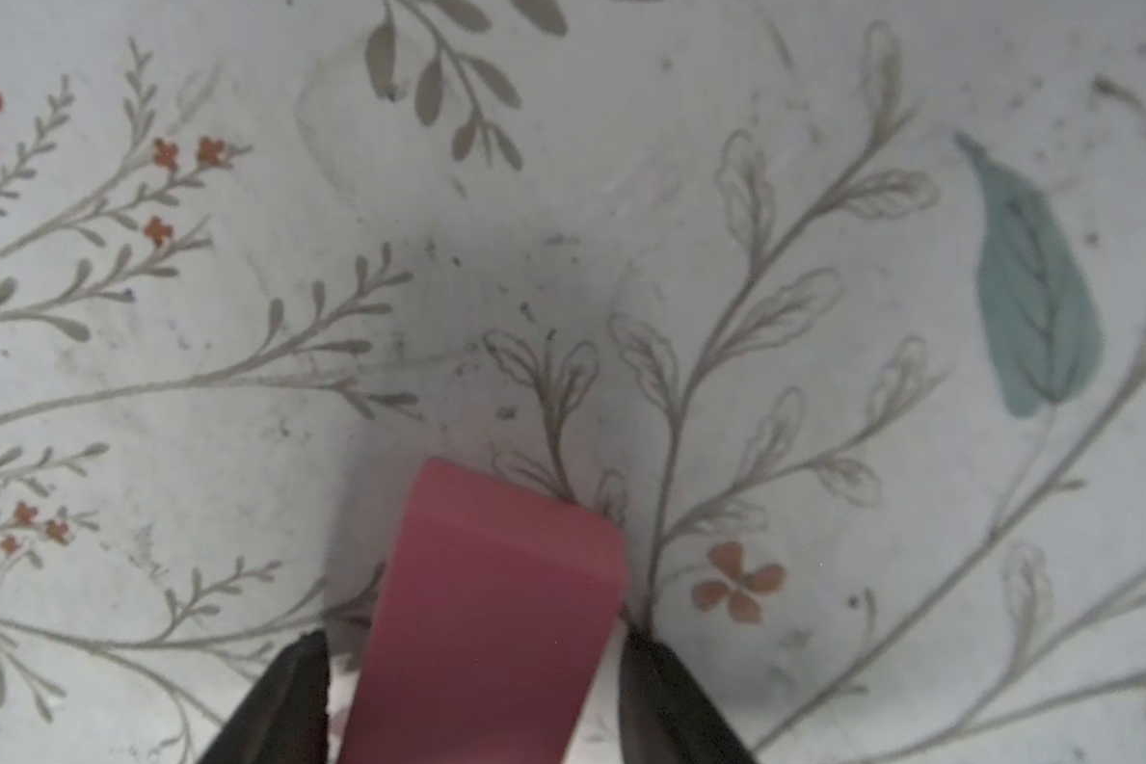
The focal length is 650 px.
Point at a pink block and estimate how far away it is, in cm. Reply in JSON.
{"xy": [505, 570], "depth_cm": 8.1}
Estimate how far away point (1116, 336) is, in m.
0.08
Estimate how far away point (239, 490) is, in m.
0.10
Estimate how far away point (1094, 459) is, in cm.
8.5
